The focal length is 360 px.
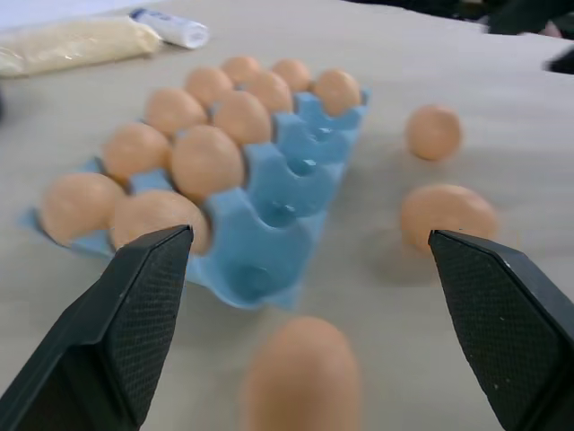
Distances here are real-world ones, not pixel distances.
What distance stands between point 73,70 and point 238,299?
15.99 inches

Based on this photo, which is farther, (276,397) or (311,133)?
(311,133)

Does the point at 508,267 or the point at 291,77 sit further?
the point at 291,77

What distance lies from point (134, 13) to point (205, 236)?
0.466m

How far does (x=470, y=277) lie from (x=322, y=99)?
0.750 ft

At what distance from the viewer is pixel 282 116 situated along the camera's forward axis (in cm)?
24.4

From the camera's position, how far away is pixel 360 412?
125 mm

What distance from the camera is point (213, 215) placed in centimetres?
16.9

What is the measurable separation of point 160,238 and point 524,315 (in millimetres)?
78

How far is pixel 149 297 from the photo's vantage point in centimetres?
7.2

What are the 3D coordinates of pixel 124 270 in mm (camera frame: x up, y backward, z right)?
(-11, -69, -32)

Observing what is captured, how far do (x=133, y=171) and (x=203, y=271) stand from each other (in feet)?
0.265

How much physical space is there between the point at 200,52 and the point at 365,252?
399mm

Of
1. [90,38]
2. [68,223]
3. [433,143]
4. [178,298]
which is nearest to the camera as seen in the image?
[178,298]

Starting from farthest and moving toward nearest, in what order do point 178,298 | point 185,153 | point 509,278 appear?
point 185,153, point 178,298, point 509,278

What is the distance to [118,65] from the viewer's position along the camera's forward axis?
1.409ft

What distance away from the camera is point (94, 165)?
7.74 inches

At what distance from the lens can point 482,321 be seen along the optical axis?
7.6cm

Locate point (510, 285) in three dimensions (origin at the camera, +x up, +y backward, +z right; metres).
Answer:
(-0.013, -0.066, 0.043)

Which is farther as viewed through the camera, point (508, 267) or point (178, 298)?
point (178, 298)

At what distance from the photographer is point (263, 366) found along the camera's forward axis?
0.113 m

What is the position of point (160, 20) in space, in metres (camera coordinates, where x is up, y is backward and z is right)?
(0.260, -0.464, -0.166)

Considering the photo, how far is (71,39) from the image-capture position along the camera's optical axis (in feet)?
1.333
